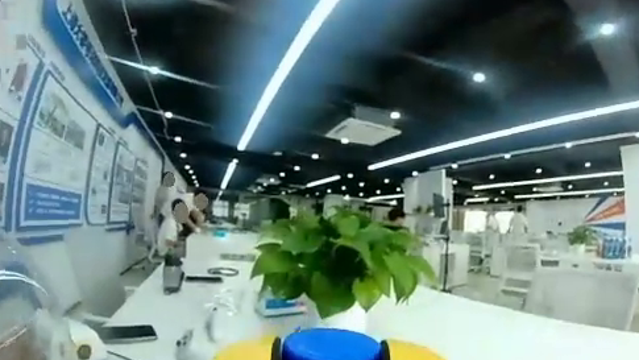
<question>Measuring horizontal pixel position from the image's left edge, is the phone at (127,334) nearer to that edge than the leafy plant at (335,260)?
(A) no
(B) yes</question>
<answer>(B) yes</answer>
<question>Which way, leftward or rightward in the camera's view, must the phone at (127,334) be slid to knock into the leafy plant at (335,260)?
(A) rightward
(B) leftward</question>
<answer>(A) rightward</answer>
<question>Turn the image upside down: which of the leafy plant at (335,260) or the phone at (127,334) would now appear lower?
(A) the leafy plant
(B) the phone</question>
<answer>(A) the leafy plant</answer>
